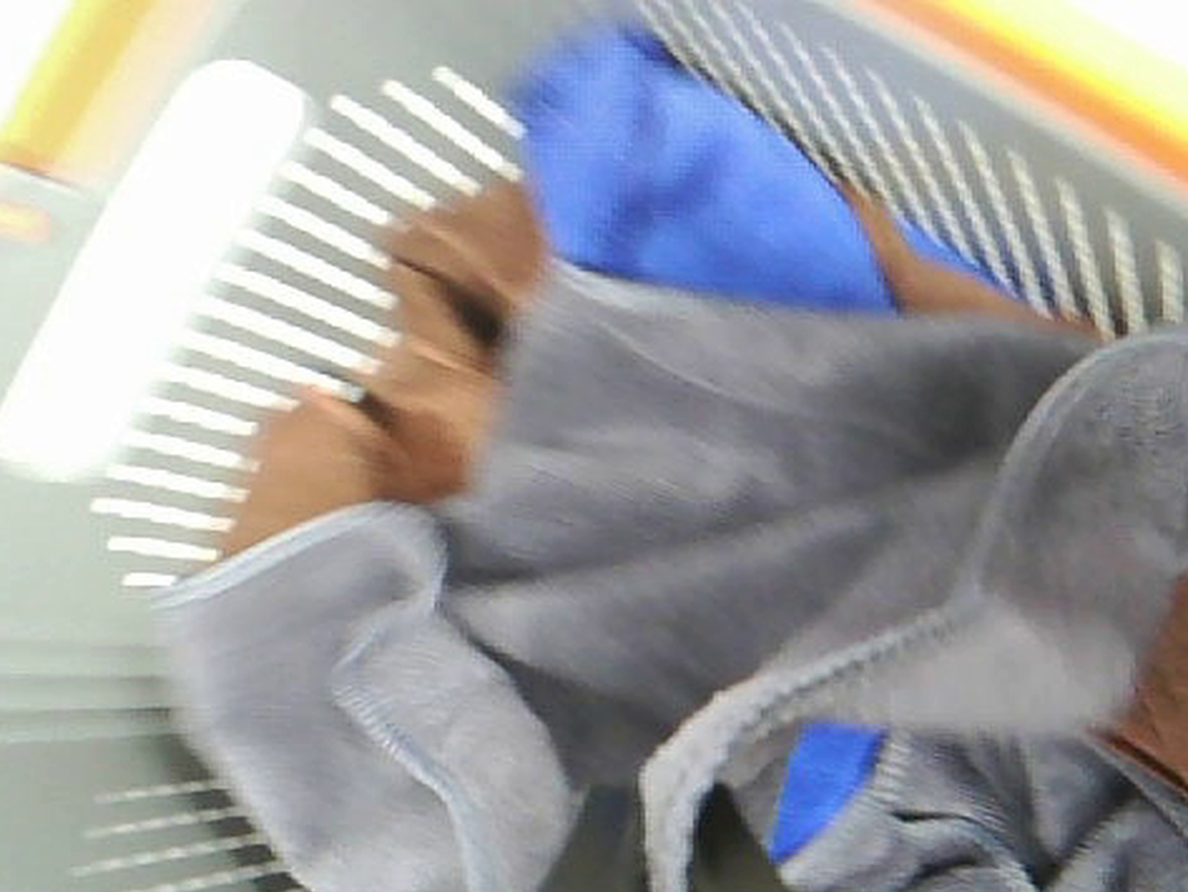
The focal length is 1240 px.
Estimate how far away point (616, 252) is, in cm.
31.5
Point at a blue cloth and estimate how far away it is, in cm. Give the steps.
Pixel: (676, 177)
Endpoints: (524, 83), (816, 308)
Span in pixels = sqrt((816 - 524)^2 + (308 - 83)^2) = 369 px
Physical span ≈ 9.6 cm
Distance from the camera = focal length * physical span / span in pixels = 1240 * 9.6 / 369 = 32.3 cm
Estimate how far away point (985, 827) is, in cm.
31.3
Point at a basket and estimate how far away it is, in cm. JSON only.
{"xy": [1, 727], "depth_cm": 32.6}
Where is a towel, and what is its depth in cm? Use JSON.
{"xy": [807, 478], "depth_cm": 30.9}
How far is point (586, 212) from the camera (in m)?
0.311
